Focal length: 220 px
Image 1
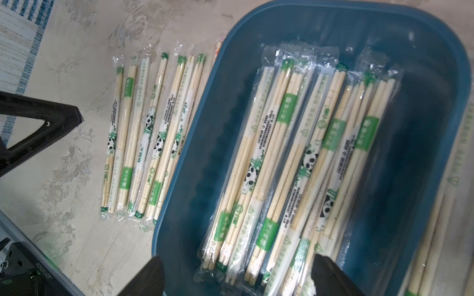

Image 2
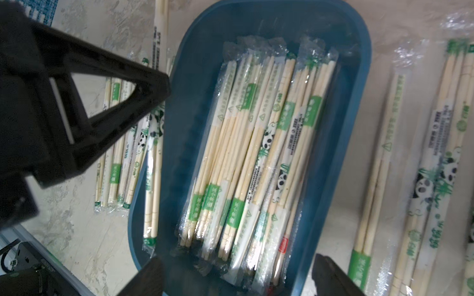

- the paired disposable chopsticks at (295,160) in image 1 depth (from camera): 0.201 metres
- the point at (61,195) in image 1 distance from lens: 0.353 metres
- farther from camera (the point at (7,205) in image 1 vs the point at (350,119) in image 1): the point at (7,205) in image 1
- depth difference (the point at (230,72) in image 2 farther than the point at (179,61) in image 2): 0.033 metres
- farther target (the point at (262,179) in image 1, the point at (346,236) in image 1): the point at (262,179) in image 1
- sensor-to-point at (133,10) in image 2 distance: 0.369 metres
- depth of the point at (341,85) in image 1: 0.195 metres
